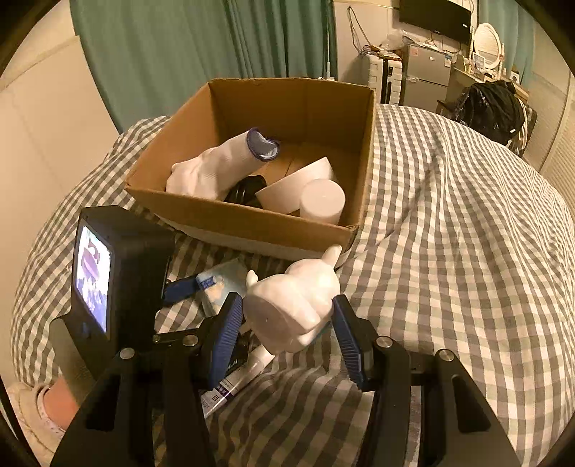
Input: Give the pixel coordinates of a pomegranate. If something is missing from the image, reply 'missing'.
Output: missing
Input: Along the viewing direction, how far away is the checked bedcover at [449, 216]? Measure in meters. Digits only. If something is missing from the image, reply 'missing'.
Output: 0.216
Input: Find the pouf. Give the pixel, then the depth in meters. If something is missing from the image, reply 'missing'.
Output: missing
Input: Find any box and give the pixel. If something is missing from the image, reply 'missing'.
Output: [306, 108]
